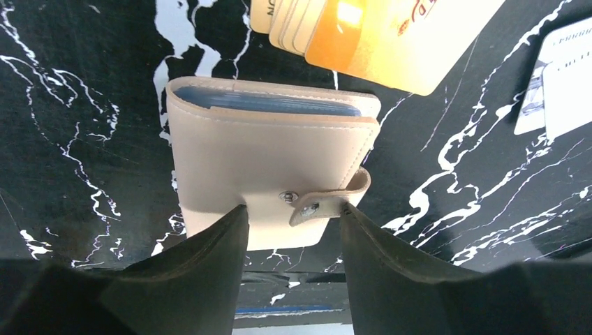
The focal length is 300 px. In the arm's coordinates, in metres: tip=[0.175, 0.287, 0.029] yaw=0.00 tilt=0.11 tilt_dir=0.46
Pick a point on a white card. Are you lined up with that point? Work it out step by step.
White card: pixel (566, 40)
Going straight down, the gripper lands at: (292, 209)
Error right in the picture ≈ 0.102 m
Error up in the picture ≈ 0.075 m
Picture right, in the arm's axes = (cos(yaw), sin(yaw)) = (cos(0.00), sin(0.00)) = (1.000, 0.000)
Picture up, in the arm's axes = (-sin(yaw), cos(yaw)) = (0.000, 1.000)
Move = error right × picture right + error up × picture up = 0.102 × (1.000, 0.000) + 0.075 × (0.000, 1.000) = (0.102, 0.075) m
New position = tip + move = (0.175, 0.287) + (0.102, 0.075) = (0.277, 0.362) m
Length of the move = √(0.102² + 0.075²) = 0.127 m
Lined up (within 0.02 m)? 0.127 ≥ 0.02, so no
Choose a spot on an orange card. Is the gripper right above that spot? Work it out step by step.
Orange card: pixel (393, 42)
Going straight down, the gripper lands at: (292, 209)
Error right in the picture ≈ 0.034 m
Error up in the picture ≈ 0.079 m
Picture right, in the arm's axes = (cos(yaw), sin(yaw)) = (cos(0.00), sin(0.00)) = (1.000, 0.000)
Picture up, in the arm's axes = (-sin(yaw), cos(yaw)) = (0.000, 1.000)
Move = error right × picture right + error up × picture up = 0.034 × (1.000, 0.000) + 0.079 × (0.000, 1.000) = (0.034, 0.079) m
New position = tip + move = (0.175, 0.287) + (0.034, 0.079) = (0.209, 0.366) m
Length of the move = √(0.034² + 0.079²) = 0.086 m
Lined up (within 0.02 m)? 0.086 ≥ 0.02, so no
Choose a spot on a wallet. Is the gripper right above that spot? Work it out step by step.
Wallet: pixel (272, 141)
Going straight down, the gripper lands at: (292, 209)
Error right in the picture ≈ -0.008 m
Error up in the picture ≈ 0.049 m
Picture right, in the arm's axes = (cos(yaw), sin(yaw)) = (cos(0.00), sin(0.00)) = (1.000, 0.000)
Picture up, in the arm's axes = (-sin(yaw), cos(yaw)) = (0.000, 1.000)
Move = error right × picture right + error up × picture up = -0.008 × (1.000, 0.000) + 0.049 × (0.000, 1.000) = (-0.008, 0.049) m
New position = tip + move = (0.175, 0.287) + (-0.008, 0.049) = (0.167, 0.336) m
Length of the move = √((-0.008)² + 0.049²) = 0.050 m
Lined up (within 0.02 m)? 0.050 ≥ 0.02, so no
